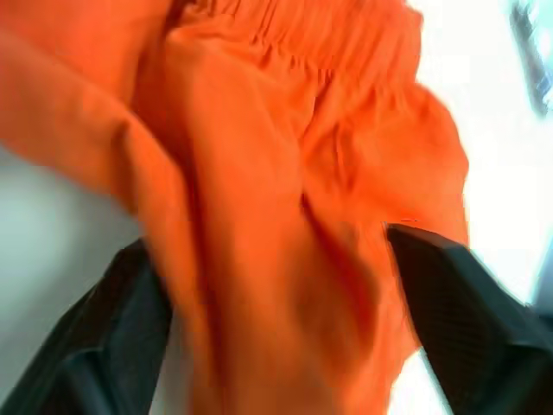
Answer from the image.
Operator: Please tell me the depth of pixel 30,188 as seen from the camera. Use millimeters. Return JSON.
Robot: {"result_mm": 78}
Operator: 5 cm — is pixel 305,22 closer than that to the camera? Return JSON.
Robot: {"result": false}
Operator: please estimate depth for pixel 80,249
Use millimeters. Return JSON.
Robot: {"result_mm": 83}
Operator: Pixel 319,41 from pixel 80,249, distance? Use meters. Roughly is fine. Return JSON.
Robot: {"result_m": 0.10}
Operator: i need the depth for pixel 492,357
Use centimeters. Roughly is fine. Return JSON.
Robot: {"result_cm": 6}
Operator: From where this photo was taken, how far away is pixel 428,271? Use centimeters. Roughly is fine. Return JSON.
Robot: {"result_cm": 8}
